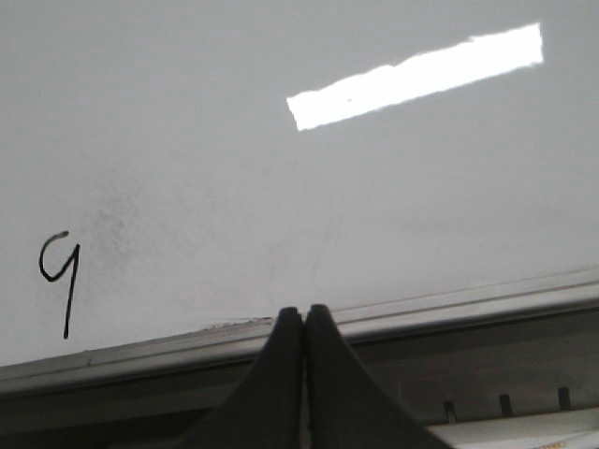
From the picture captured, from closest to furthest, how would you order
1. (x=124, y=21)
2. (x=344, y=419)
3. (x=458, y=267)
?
(x=344, y=419)
(x=458, y=267)
(x=124, y=21)

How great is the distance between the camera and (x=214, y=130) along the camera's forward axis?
33.1cm

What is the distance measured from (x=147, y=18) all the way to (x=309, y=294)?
0.841 ft

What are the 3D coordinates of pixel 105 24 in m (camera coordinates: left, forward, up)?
(0.162, 0.379, 0.156)

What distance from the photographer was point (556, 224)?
0.829 ft

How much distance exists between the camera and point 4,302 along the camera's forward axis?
35.2cm

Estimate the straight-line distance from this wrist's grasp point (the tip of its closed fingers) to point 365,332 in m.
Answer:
0.158

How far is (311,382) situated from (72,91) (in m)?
0.368

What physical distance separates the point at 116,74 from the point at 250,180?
0.151 metres

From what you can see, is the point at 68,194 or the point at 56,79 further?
the point at 56,79

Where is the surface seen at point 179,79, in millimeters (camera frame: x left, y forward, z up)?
(94, 349, 103)

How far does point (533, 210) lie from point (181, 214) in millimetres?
225

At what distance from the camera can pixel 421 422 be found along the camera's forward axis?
357 mm

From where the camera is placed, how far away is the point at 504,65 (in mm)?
279

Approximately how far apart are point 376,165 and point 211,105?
0.433 ft

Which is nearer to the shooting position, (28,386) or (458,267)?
(458,267)

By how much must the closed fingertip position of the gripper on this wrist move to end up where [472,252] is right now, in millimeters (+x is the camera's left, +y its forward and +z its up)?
(-96, 146, 10)

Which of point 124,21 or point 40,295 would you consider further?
point 124,21

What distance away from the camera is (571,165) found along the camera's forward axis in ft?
0.842

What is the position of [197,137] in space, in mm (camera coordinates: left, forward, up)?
(77, 334, 56)

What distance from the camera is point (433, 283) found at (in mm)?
266

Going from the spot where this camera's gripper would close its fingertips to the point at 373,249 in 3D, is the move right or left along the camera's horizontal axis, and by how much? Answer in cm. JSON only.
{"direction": "right", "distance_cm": 4.2}

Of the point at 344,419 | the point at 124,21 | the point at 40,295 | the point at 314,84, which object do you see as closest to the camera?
the point at 344,419

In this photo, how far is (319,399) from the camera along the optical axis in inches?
2.95

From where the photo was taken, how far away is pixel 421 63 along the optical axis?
0.969ft

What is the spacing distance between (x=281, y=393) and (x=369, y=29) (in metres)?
0.285

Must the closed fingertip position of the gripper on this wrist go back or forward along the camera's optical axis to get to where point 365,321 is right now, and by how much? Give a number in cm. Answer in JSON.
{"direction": "forward", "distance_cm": 15.1}
